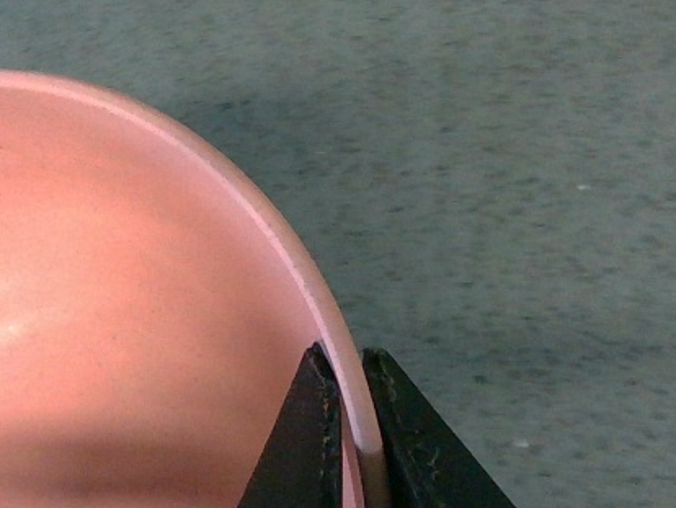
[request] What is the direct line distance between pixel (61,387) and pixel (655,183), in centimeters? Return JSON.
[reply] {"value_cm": 19}
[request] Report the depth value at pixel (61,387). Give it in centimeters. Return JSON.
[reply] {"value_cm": 14}
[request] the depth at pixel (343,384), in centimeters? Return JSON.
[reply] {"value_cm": 9}
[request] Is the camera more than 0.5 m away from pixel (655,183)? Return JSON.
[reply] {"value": false}
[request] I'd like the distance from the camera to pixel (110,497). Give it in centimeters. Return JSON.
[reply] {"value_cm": 13}
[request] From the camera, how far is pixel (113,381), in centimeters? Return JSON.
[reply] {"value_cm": 14}
